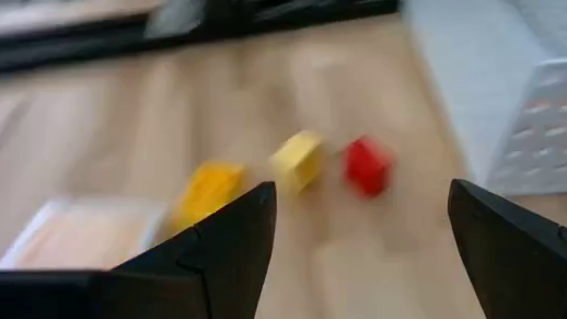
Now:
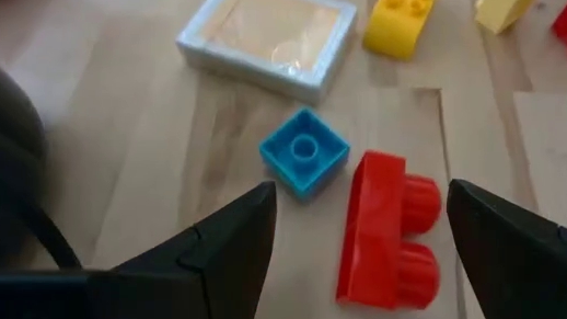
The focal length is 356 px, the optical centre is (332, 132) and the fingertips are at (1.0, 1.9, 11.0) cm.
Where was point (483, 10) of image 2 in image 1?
[277, 178]
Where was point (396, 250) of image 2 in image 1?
out of view
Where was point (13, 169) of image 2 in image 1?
out of view
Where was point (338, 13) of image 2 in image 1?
[145, 218]
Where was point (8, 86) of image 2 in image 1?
out of view
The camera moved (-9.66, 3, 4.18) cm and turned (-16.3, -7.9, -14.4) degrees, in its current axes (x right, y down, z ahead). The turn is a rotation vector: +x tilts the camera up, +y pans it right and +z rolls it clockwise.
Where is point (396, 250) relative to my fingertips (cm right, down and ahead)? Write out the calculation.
Match in image 1: out of view, so can't triangulate
Depth by eye ~ 14.1 cm
Right of the camera = (x - centre x) * depth / focal length = (396 - 332) * 14.1 / 356 = 2.5 cm
Down from the camera = (y - centre y) * depth / focal length = (250 - 132) * 14.1 / 356 = 4.7 cm
From the fingertips = (right, down, depth) - fingertips = (2.5, 4.7, 14.1) - (1.0, 1.9, 11.0) = (1.5, 2.8, 3.1) cm
Between the fingers? no
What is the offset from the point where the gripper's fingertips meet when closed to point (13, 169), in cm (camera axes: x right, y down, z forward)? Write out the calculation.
Match in image 1: out of view, so can't triangulate
Depth by eye ~ 14.6 cm
Right of the camera ~ -13.3 cm
Down from the camera ~ 1.5 cm
From the fingertips = (right, down, depth) - fingertips = (-13.3, 1.5, 14.6) - (1.0, 1.9, 11.0) = (-14.3, -0.4, 3.6) cm
Between the fingers? no
